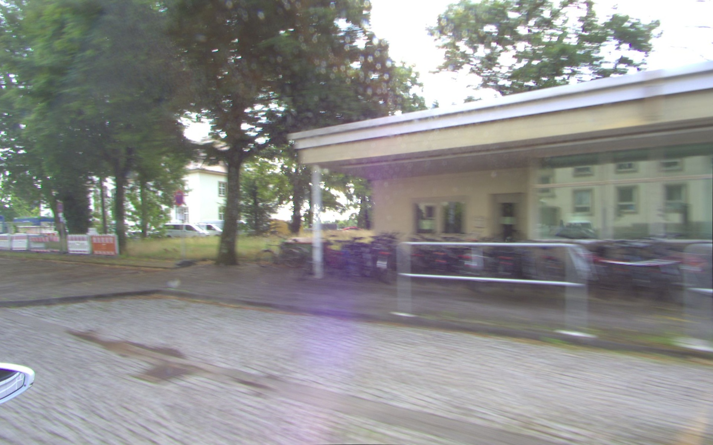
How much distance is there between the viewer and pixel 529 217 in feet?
35.2

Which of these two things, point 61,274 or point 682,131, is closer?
point 682,131

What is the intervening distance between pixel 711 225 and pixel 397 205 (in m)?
8.20

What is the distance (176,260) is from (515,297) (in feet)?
45.8

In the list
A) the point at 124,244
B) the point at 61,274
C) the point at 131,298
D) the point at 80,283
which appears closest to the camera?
the point at 131,298

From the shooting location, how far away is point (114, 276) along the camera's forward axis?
436 inches

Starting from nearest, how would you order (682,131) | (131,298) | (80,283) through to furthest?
(682,131) → (131,298) → (80,283)

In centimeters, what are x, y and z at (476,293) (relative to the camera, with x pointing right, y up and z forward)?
(240, -125, 730)

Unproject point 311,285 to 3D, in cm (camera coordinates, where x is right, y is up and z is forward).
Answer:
(-109, -130, 882)

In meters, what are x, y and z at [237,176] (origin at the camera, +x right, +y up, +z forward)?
(-4.45, 1.89, 13.56)

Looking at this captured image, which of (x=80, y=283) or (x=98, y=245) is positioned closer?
(x=80, y=283)

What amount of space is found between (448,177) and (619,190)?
17.6 ft

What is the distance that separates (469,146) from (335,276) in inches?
186

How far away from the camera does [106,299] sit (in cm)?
846

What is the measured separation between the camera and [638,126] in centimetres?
642

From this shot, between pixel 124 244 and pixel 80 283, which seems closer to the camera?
pixel 80 283

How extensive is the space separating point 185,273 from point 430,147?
8.25 m

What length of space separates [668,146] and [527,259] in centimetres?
385

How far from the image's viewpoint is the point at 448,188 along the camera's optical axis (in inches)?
471

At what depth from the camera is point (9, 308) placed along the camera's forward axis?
25.7 feet

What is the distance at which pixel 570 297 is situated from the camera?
22.4 feet

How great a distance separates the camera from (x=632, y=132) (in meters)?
6.73

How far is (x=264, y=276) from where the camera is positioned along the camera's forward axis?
10357 millimetres
